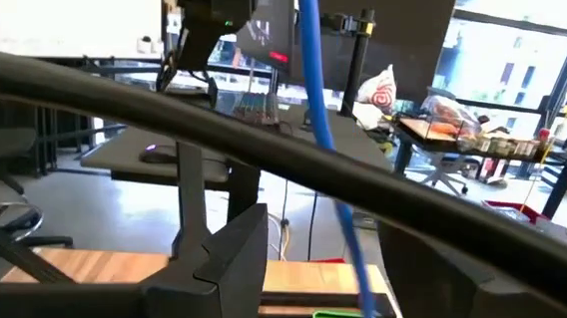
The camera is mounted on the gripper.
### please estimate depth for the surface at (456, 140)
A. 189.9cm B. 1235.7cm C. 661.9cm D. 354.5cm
A.

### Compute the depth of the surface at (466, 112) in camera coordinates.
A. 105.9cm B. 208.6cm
B.

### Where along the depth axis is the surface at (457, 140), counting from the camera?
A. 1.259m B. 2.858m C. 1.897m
C.

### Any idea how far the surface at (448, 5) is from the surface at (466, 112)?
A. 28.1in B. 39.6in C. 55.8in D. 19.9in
C.

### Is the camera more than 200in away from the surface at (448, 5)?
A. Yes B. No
B.

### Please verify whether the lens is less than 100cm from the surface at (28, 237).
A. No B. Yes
A.

